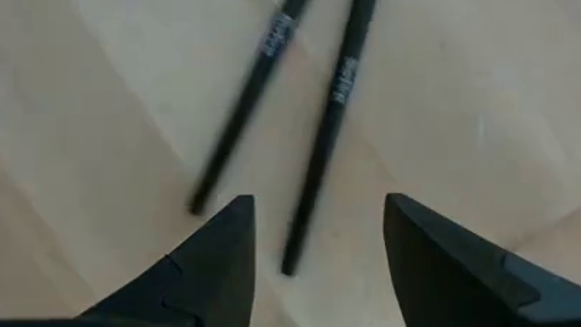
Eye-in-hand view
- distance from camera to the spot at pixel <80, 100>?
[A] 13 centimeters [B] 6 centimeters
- [A] 13 centimeters
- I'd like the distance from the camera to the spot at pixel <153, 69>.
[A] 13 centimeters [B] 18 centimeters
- [A] 13 centimeters
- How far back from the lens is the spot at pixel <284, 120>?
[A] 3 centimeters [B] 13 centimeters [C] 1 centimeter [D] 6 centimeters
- [B] 13 centimeters
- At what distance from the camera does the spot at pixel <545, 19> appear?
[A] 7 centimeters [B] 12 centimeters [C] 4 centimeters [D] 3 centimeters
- [B] 12 centimeters
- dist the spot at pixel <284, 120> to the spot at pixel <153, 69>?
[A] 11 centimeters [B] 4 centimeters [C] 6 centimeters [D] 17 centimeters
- [B] 4 centimeters
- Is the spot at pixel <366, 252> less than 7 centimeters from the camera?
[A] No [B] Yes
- [A] No
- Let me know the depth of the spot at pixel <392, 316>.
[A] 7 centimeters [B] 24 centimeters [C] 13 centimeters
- [C] 13 centimeters
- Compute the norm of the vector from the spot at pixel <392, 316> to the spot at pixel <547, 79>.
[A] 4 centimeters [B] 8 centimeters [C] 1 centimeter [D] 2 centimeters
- [B] 8 centimeters
